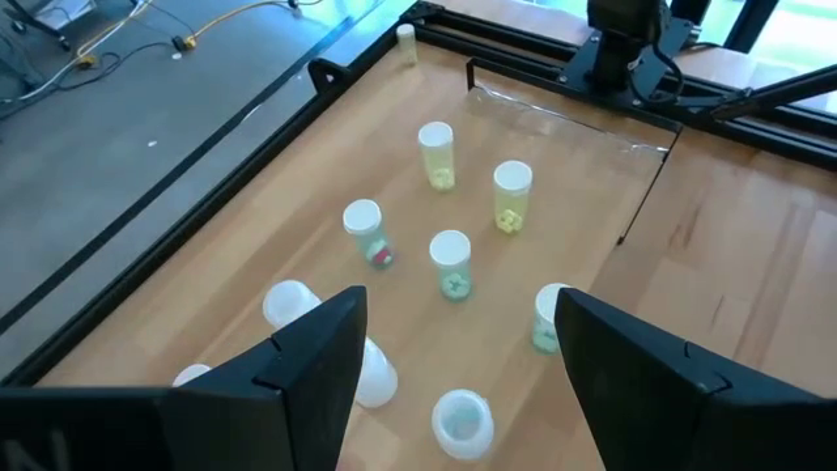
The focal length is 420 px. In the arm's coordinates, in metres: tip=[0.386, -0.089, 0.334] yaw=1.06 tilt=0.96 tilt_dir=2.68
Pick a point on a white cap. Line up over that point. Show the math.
White cap: at (449, 244)
Spot straight below the gripper: (461, 423)
Error right in the picture: about -0.002 m
Error up in the picture: about 0.109 m
Picture right, in the arm's axes = (cos(yaw), sin(yaw)) = (cos(1.06), sin(1.06)) = (0.489, 0.872)
Picture up, in the arm's axes = (-sin(yaw), cos(yaw)) = (-0.872, 0.489)
Move = error right * picture right + error up * picture up = -0.002 * (0.489, 0.872) + 0.109 * (-0.872, 0.489) = (-0.096, 0.052) m
New position = tip + move = (0.386, -0.089) + (-0.096, 0.052) = (0.290, -0.037) m
Distance to move = sqrt((-0.096)^2 + 0.052^2) = 0.109 m
Already lined up (within 0.02 m)? 0.109 >= 0.02, so no
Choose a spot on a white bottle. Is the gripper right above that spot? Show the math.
White bottle: at (379, 377)
Spot straight below the gripper: (461, 423)
Error right in the picture: about -0.049 m
Error up in the picture: about 0.034 m
Picture right, in the arm's axes = (cos(yaw), sin(yaw)) = (cos(1.06), sin(1.06)) = (0.489, 0.872)
Picture up, in the arm's axes = (-sin(yaw), cos(yaw)) = (-0.872, 0.489)
Move = error right * picture right + error up * picture up = -0.049 * (0.489, 0.872) + 0.034 * (-0.872, 0.489) = (-0.054, -0.026) m
New position = tip + move = (0.386, -0.089) + (-0.054, -0.026) = (0.332, -0.115) m
Distance to move = sqrt((-0.054)^2 + (-0.026)^2) = 0.060 m
Lined up (within 0.02 m)? 0.060 >= 0.02, so no
